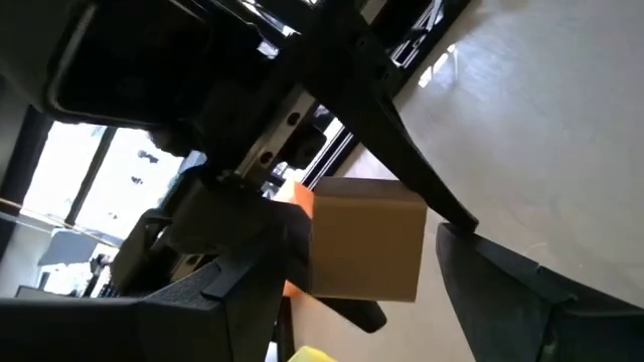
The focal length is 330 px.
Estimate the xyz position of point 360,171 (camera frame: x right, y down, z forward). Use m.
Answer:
(0.058, -0.021, 0.530)

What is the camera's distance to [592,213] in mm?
231

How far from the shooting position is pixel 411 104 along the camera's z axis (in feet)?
1.633

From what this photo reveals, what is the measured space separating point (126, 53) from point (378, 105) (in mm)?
80

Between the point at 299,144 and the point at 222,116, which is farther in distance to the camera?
the point at 299,144

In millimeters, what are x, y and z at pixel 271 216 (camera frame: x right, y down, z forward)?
(-21, 13, 128)

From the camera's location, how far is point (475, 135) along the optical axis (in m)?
0.360

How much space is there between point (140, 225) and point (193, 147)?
0.038 m

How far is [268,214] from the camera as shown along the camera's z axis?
129 mm

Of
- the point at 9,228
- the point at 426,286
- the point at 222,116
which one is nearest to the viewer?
the point at 222,116

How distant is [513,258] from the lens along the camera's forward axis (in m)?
0.076

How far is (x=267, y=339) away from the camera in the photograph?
0.086 m

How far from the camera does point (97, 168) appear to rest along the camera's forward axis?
2974mm

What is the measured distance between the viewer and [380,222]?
0.290 ft

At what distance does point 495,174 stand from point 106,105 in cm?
31.7

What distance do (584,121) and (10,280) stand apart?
171.27 inches

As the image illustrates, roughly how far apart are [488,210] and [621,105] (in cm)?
12.7

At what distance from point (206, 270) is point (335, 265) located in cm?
3.5

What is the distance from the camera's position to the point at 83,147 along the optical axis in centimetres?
287.6

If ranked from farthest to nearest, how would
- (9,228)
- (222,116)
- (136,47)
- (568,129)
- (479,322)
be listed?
(9,228) → (568,129) → (222,116) → (136,47) → (479,322)

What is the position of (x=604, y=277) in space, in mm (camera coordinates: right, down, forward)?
(182, 60, 210)

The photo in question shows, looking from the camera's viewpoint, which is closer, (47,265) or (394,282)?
(394,282)

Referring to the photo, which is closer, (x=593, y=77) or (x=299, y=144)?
(x=299, y=144)
